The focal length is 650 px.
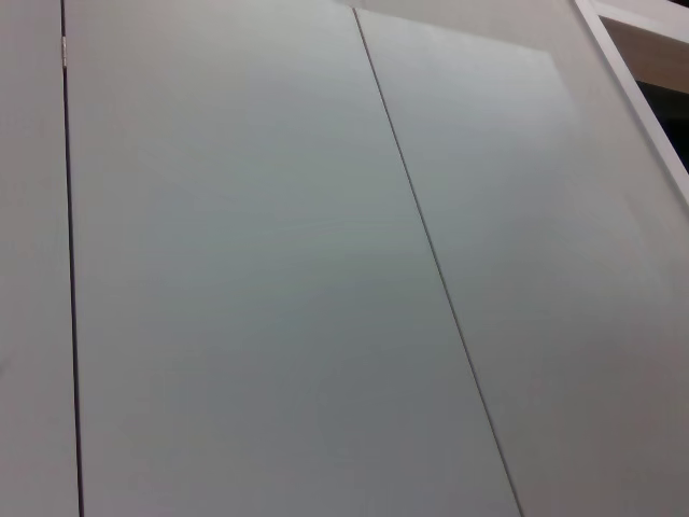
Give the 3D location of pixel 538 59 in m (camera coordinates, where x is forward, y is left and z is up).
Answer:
(1.121, -0.319, 0.342)

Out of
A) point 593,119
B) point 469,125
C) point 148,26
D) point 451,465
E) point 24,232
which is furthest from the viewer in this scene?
point 593,119

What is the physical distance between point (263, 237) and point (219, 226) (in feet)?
0.149

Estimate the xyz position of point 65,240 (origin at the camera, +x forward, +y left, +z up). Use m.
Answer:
(0.554, 0.241, 0.016)

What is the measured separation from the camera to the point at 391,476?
1.932 feet

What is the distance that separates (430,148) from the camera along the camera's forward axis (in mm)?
855

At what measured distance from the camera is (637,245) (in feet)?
3.199

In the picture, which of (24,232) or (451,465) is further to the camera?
(451,465)

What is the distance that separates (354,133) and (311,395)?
0.350 meters

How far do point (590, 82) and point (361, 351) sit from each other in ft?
2.574

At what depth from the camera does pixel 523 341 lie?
2.485 feet

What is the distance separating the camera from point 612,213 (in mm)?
985

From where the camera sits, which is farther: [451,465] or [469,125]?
[469,125]

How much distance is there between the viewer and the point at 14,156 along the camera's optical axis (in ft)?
1.870

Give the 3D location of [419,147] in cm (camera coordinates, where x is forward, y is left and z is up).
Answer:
(84.5, -8.8, 14.7)

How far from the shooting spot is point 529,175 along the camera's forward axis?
0.932 metres

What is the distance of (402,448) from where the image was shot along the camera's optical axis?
0.609 meters

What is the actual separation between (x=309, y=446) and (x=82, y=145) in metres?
0.344

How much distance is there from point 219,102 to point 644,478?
632mm

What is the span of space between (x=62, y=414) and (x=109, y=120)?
292 millimetres

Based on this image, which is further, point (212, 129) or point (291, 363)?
point (212, 129)

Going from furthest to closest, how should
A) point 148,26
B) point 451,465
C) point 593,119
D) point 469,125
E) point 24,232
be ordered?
point 593,119, point 469,125, point 148,26, point 451,465, point 24,232

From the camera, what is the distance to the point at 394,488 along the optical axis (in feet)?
1.920
